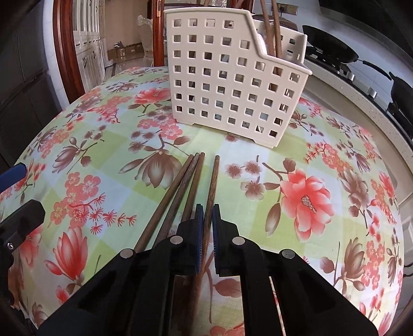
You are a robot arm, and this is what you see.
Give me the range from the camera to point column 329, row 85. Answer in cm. ~33.3 centimetres
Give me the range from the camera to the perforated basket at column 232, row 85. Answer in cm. ~14.4 centimetres
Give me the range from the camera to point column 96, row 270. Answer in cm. ~8.9 centimetres
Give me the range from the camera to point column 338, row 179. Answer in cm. ~16.8 centimetres
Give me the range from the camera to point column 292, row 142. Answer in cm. ~20.4 centimetres
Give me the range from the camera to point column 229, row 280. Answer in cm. ~9.9 centimetres
